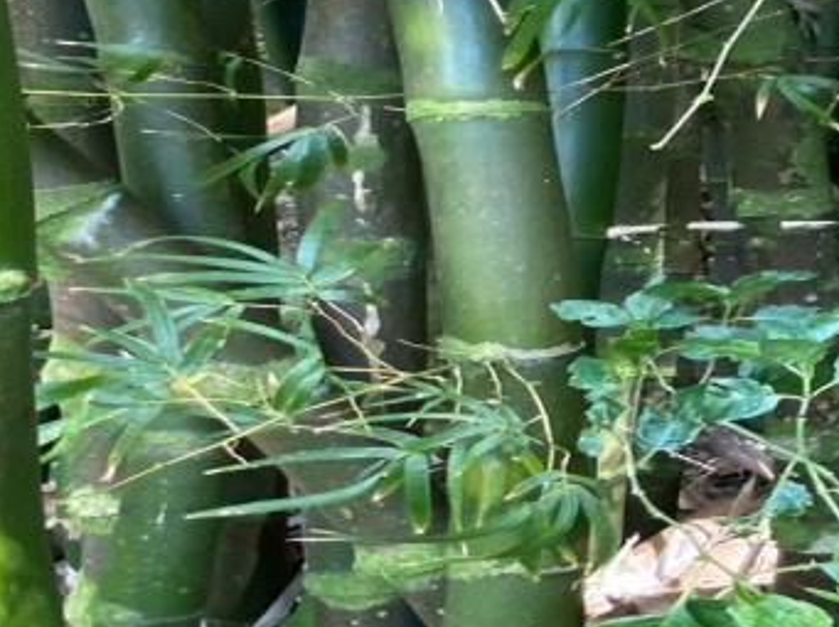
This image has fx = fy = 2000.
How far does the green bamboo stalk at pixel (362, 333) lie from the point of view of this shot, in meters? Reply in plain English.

The camera sees the green bamboo stalk at pixel (362, 333) at a depth of 1.419 meters.

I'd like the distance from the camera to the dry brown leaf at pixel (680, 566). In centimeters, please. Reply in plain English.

The distance between the lens and the dry brown leaf at pixel (680, 566) is 159.5 centimeters.

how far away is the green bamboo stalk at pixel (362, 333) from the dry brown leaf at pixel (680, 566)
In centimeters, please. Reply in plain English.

distance from the dry brown leaf at pixel (680, 566) to the green bamboo stalk at pixel (362, 333) is roughly 35.2 centimeters

